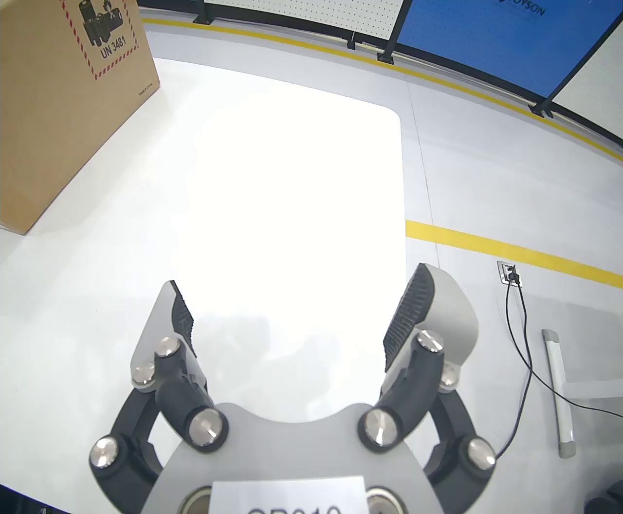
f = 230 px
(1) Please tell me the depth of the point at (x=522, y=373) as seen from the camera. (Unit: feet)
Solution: 2.6 feet.
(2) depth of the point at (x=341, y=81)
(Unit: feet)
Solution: 5.1 feet.
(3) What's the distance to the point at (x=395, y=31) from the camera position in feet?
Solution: 5.3 feet.
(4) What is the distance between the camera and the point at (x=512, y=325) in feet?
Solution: 2.8 feet.
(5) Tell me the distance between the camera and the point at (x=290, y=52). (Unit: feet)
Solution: 5.3 feet.
